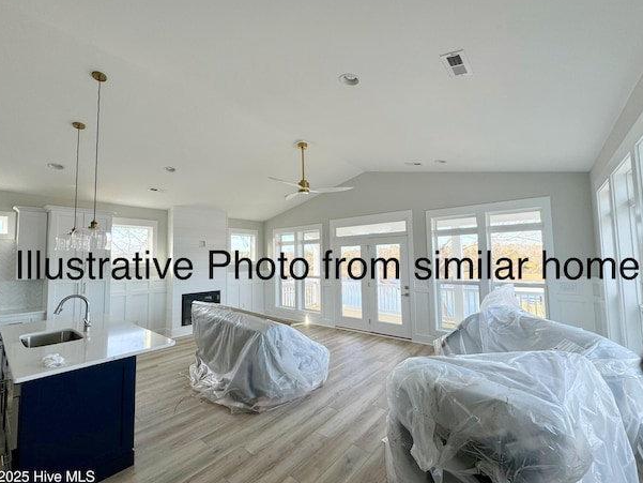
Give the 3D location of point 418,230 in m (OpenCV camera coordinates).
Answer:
(1.72, -0.18, 5.16)

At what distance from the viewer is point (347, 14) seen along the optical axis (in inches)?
67.4

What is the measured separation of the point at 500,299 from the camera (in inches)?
122

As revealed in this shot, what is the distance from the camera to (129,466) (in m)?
2.19

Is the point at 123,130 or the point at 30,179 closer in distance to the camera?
the point at 123,130

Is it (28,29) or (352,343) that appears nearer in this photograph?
(28,29)

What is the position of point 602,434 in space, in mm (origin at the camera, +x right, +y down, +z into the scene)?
(1268, 867, 1299)

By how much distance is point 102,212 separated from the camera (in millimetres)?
4937

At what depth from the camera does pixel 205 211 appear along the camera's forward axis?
6410mm

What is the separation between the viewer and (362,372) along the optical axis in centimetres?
384

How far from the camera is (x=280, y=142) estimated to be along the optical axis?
433 centimetres

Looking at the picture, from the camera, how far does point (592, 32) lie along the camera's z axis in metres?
1.53

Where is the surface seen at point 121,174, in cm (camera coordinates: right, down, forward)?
(-290, -98, 437)

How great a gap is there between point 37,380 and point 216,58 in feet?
8.36

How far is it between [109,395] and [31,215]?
372 cm

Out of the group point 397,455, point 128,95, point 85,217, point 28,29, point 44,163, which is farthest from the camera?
point 85,217

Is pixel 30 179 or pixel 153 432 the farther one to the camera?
pixel 30 179

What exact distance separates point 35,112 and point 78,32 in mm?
1306

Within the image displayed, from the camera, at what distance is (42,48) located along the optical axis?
2397 millimetres

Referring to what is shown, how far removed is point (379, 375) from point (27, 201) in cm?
570

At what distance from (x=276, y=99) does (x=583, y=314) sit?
15.0ft

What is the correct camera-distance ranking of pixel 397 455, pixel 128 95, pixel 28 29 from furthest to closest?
pixel 128 95 > pixel 28 29 > pixel 397 455

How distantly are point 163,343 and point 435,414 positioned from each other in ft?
6.50
